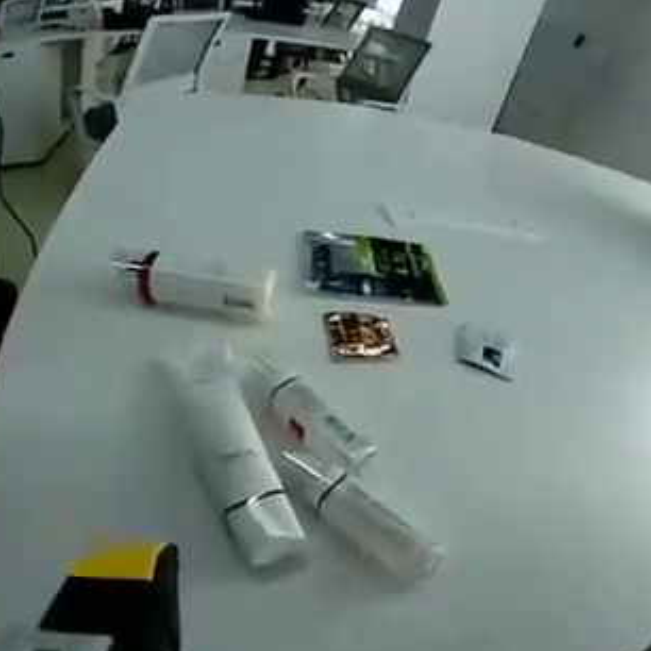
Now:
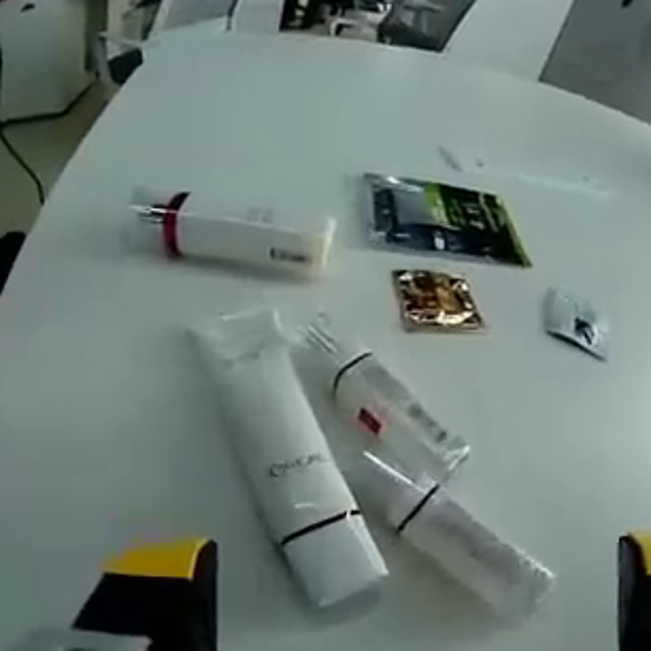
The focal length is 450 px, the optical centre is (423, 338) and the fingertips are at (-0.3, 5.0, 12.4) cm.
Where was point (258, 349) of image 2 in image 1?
[212, 375]
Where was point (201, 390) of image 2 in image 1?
[167, 407]
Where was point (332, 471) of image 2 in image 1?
[266, 464]
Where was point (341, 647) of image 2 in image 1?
[272, 601]
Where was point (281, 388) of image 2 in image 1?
[230, 404]
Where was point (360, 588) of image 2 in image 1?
[287, 552]
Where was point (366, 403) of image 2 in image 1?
[294, 414]
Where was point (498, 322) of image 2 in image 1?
[413, 352]
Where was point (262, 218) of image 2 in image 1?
[217, 271]
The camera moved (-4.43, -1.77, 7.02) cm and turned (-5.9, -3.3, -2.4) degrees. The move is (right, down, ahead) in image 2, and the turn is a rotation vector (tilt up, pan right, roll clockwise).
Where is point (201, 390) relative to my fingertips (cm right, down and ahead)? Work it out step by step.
In image 1: (167, 407)
Lens distortion: too large to triangulate
Estimated depth ≈ 24.2 cm
Right of the camera ≈ -13.2 cm
Down from the camera ≈ 3.0 cm
Offset = (right, down, depth) - fingertips = (-13.2, 3.0, 24.2) - (-0.3, 5.0, 12.4) = (-12.9, -2.0, 11.8) cm
Would closing now pinch that exact spot? no
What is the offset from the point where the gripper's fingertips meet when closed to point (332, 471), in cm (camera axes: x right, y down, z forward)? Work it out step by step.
In image 1: (266, 464)
Lens distortion: large, but it has little effect on this depth
Corrected for the turn = (266, 464) rotated by (5.9, 3.3, 2.4) degrees = (294, 408)
Shift in y = 408 - 471 = -63 px
Pixels from centre = 408 - 338 = 70 px
Depth = (focal length × move down - pixels from centre × move ahead) / shift = (450 × (-1.77) - 70 × 7.02) / (-63) = (-796.5 - 491.4) / (-63) = -1287.9 / (-63) = 20.4 cm
Right of the camera ≈ -4.3 cm
Down from the camera ≈ 6.3 cm
Offset = (right, down, depth) - fingertips = (-4.3, 6.3, 20.4) - (-0.3, 5.0, 12.4) = (-4.0, 1.3, 8.0) cm
Would closing now pinch that exact spot? no
